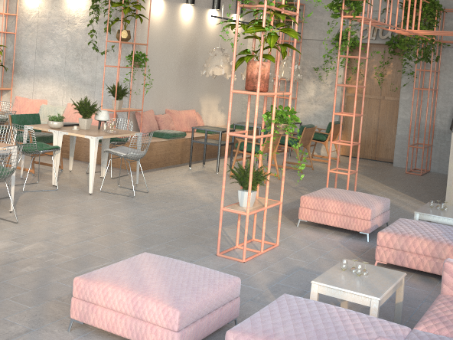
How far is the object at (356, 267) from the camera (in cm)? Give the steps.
Edge pixels: (340, 265), (368, 270)
True size ≈ 22.2 cm
Size in pixels = √((368 − 340)² + (270 − 265)²) = 28 px
Focal length ≈ 680 px
Distance = focal length × true size / size in pixels = 680 × 22.2 / 28 = 539.1 cm
